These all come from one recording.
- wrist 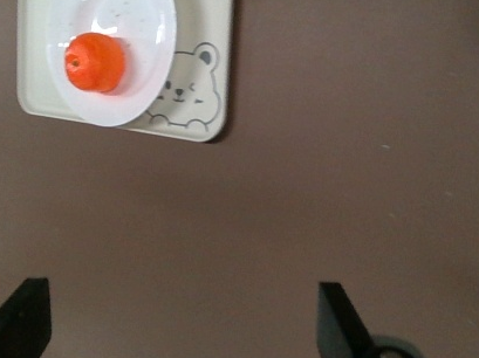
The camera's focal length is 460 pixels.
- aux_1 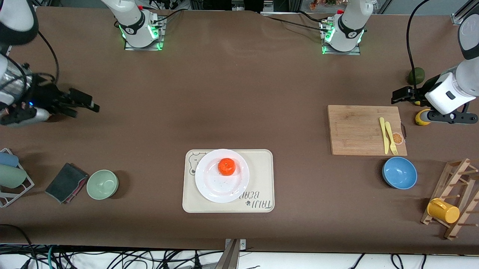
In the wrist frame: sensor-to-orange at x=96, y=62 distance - 54.1 centimeters.
